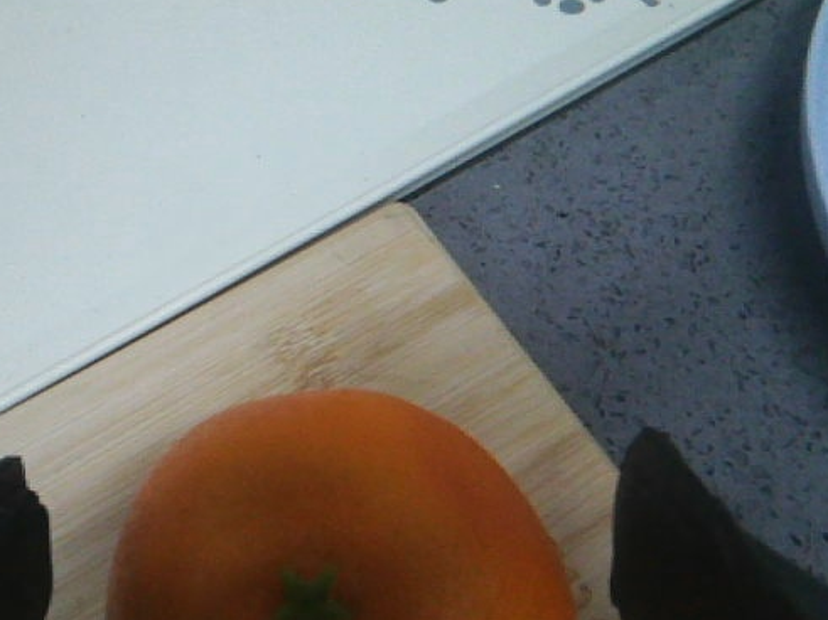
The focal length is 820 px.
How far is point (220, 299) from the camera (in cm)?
19.9
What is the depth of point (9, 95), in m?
0.243
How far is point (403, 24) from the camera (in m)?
0.249
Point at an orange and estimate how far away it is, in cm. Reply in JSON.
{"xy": [343, 595], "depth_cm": 11.5}
